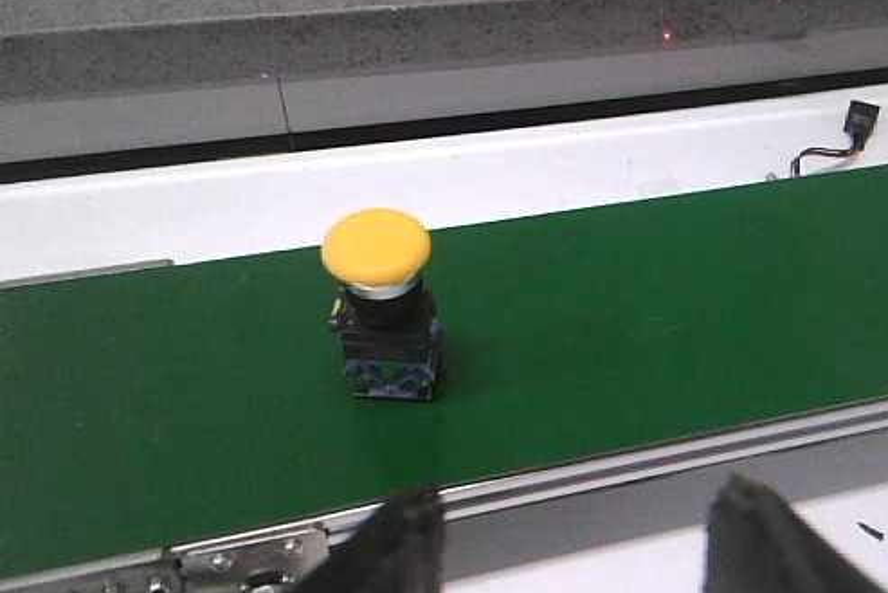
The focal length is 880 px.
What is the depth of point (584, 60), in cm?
59.8
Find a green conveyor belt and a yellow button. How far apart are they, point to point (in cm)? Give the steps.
Green conveyor belt: at (177, 406), depth ≈ 35.2 cm
Yellow button: at (379, 246), depth ≈ 30.7 cm
Offset in the image plane ≈ 10.7 cm
Depth offset = 35.2 - 30.7 = 4.5 cm
Total distance = √(offset in the image plane² + depth offset²) = √(10.7² + 4.5²) = 11.6 cm
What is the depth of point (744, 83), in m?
0.651
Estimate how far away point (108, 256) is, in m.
0.503
